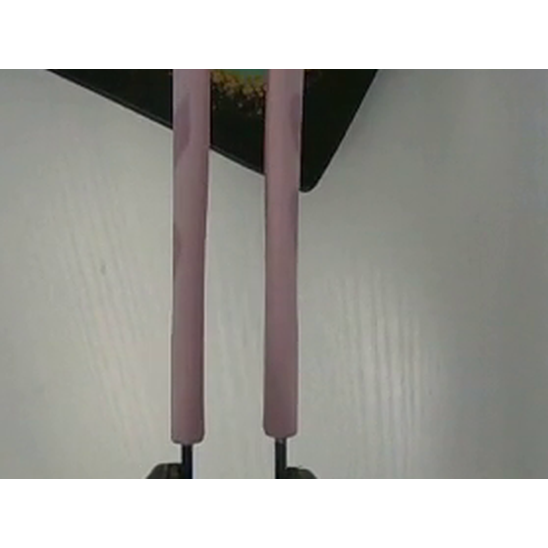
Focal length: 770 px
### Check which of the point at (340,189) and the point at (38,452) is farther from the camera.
point at (38,452)

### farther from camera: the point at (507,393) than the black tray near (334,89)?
yep

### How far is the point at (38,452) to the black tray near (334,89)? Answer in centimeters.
21.4

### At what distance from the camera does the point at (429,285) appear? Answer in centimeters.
30.8

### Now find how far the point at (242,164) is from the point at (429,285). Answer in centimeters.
8.9

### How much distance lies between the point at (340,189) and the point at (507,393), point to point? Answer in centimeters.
10.9

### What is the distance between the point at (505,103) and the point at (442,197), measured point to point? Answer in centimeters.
3.9

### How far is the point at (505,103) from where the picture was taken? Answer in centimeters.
28.6

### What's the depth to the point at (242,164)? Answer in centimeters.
28.2

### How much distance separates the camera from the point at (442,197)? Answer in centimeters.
29.8

